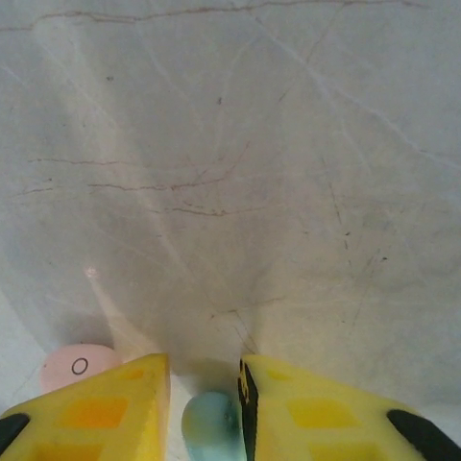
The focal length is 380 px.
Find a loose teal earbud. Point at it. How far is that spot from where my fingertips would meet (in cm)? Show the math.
Where the fingertips would meet: at (206, 374), depth: about 9.3 cm
Loose teal earbud: at (210, 427), depth: about 8.9 cm
Forward = object depth - fingertip depth = 8.9 - 9.3 = -0.4 cm
Right of the fingertips: about 0.1 cm
Down from the fingertips: about 1.1 cm
Distance = sqrt(forward^2 + right^2 + down^2) = sqrt((-0.4)^2 + 0.1^2 + 1.1^2) = 1.2 cm
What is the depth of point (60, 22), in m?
0.069
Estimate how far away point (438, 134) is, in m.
0.063
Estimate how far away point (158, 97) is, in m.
0.071
